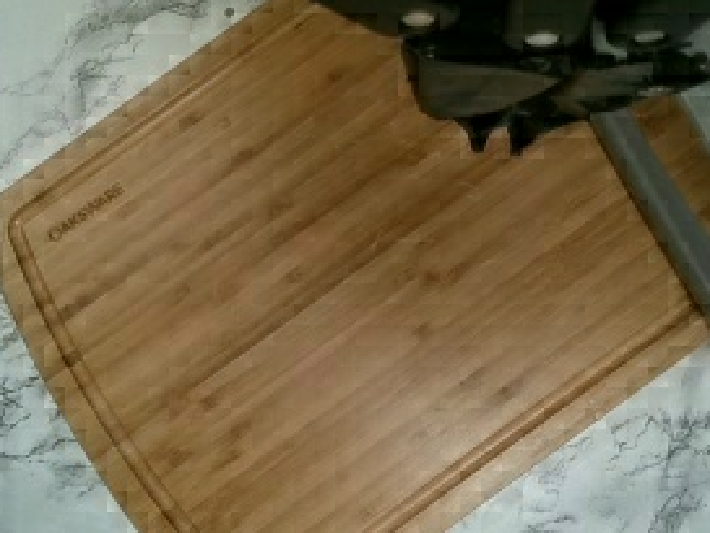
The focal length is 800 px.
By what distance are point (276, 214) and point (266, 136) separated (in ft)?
0.150

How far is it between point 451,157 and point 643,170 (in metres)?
0.099

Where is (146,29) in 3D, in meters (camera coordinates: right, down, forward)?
(-0.122, -0.139, 0.473)

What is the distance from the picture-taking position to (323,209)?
44.2cm

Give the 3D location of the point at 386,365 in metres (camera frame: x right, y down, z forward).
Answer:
(0.017, 0.052, 0.424)

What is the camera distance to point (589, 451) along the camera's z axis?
421 mm

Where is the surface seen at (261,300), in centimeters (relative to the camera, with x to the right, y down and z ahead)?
(-5.1, 1.8, 43.8)

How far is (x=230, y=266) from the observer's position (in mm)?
442

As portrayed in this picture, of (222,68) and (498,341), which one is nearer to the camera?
(498,341)

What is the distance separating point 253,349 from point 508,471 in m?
0.148

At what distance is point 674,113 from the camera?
427 millimetres

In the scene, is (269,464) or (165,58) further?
(165,58)

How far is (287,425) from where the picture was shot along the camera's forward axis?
1.398 ft

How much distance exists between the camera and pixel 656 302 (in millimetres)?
412

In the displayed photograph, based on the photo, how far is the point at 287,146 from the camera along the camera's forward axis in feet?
1.477

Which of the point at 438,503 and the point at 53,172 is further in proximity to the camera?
the point at 53,172

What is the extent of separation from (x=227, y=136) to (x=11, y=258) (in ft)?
0.463

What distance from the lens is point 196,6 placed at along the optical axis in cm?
47.2

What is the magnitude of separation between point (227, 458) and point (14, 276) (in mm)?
161

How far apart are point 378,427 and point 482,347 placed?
69mm

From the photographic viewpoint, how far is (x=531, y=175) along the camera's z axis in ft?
1.416
